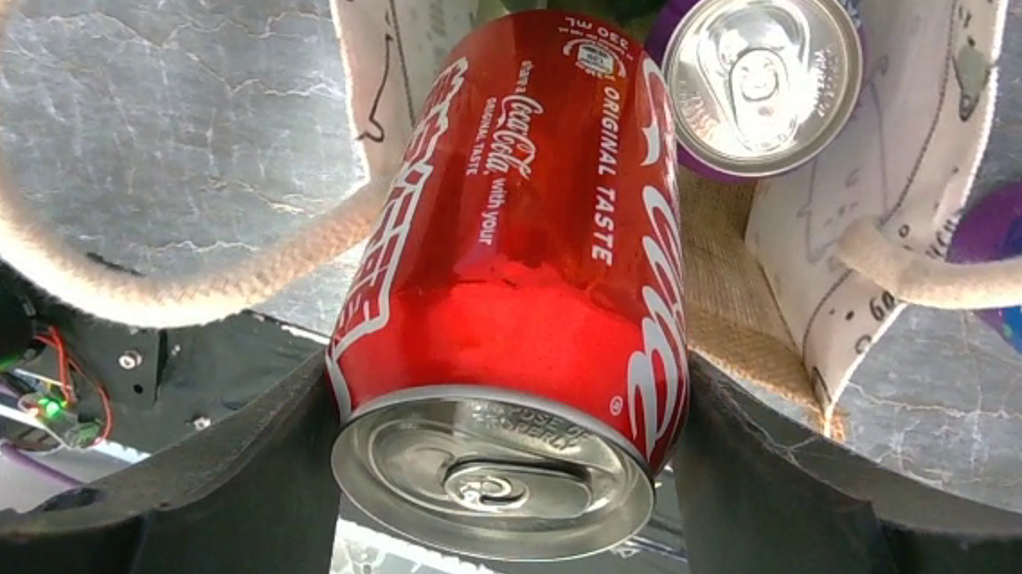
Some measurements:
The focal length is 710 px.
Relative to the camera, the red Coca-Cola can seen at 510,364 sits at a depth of 9.9cm.
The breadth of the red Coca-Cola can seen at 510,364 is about 5.8cm.
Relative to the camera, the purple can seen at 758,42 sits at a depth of 19.0cm.
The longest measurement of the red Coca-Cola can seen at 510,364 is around 11.3cm.
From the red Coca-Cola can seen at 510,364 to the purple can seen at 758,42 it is 13.8cm.
